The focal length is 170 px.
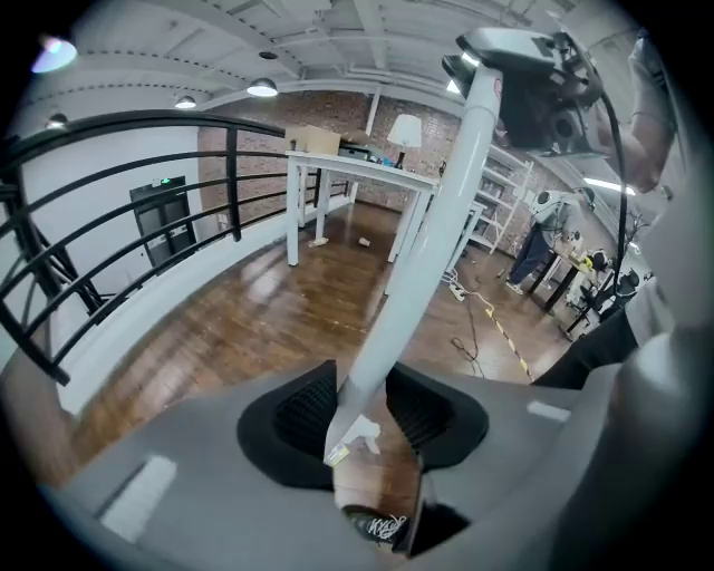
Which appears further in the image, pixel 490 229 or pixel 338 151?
pixel 490 229

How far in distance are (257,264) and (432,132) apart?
3901 mm

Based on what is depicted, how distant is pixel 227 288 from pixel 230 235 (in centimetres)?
56.7

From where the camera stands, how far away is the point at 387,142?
2826 millimetres

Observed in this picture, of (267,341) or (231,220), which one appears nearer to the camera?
(267,341)

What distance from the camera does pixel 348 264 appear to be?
1395 millimetres

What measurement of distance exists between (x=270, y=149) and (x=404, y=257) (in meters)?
4.553

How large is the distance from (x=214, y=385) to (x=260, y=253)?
103.2 centimetres

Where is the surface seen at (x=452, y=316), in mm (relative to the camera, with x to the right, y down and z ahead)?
(697, 268, 1133)

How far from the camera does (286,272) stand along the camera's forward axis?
1.136 meters

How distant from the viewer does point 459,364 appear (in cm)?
80.6

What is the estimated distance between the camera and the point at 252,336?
697mm

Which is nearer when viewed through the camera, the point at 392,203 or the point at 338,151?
the point at 338,151

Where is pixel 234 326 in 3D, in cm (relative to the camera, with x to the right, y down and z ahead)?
(-60.5, 22.9, 70.9)

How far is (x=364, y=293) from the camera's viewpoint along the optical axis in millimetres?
1131

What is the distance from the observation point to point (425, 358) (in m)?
0.806

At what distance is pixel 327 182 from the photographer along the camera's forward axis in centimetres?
128.8
